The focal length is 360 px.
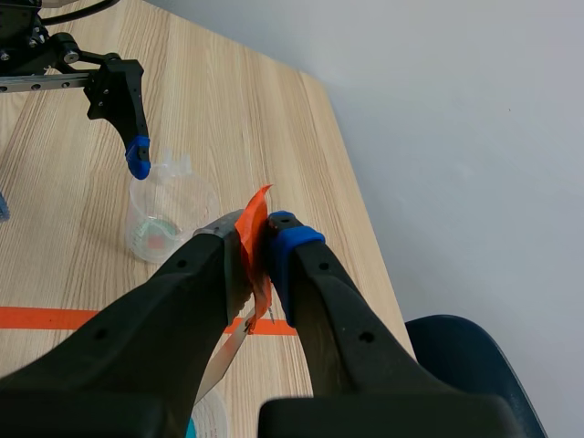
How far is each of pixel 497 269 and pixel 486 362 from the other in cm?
58.7

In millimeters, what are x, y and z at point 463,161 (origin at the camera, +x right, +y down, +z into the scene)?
(421, -141, 902)

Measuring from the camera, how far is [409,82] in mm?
846

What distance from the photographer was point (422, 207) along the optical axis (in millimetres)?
1017

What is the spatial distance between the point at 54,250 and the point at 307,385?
322 millimetres

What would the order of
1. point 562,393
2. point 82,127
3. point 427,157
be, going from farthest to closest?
point 562,393 → point 427,157 → point 82,127

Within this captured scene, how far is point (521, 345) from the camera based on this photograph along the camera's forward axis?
116.2 cm

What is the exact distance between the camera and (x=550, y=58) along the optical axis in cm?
71.7

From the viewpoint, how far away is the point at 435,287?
3.822 ft

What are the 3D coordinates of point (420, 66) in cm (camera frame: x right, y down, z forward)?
(28.3, -34.8, 81.8)

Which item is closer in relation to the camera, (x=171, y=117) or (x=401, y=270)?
(x=171, y=117)

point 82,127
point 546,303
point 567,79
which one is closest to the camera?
point 82,127

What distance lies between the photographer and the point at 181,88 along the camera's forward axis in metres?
0.622

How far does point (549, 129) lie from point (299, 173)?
0.585m

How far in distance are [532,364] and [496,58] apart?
101.5 cm

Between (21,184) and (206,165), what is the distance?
0.235 meters

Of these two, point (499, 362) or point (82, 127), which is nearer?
point (82, 127)

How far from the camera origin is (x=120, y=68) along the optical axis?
0.262m

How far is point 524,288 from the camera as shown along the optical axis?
1.041 meters

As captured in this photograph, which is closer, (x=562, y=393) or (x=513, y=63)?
(x=513, y=63)

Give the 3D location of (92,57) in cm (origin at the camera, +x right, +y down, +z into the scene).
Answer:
(-15.0, -11.7, 25.9)

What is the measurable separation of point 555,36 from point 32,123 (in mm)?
908

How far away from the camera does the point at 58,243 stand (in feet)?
1.228
